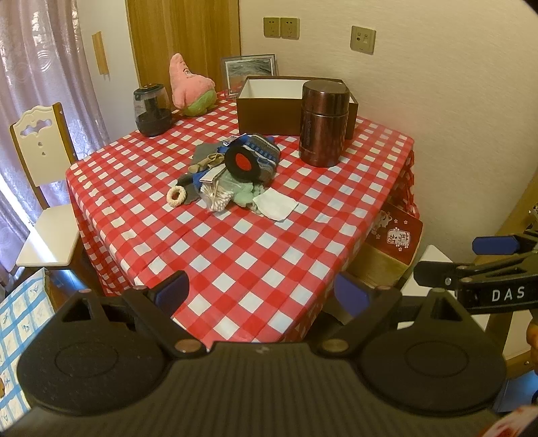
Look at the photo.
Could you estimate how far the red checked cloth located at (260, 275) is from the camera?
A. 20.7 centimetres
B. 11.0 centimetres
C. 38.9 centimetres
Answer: C
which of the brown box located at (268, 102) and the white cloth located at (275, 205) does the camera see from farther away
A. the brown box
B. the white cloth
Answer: A
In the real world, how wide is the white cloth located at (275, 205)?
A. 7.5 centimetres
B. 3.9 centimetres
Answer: A
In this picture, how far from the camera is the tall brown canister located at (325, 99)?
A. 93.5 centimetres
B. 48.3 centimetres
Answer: B
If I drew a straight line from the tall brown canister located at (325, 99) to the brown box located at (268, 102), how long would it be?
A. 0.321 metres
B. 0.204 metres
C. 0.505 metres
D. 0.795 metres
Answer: B
